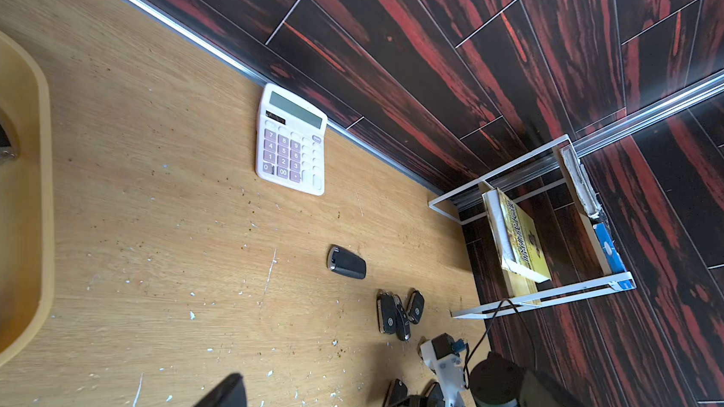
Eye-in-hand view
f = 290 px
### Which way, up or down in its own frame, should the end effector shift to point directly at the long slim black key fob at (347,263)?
Down

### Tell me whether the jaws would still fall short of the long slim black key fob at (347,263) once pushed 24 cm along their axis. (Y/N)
Y

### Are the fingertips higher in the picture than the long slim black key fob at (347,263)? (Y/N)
N

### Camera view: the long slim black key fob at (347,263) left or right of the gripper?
Left

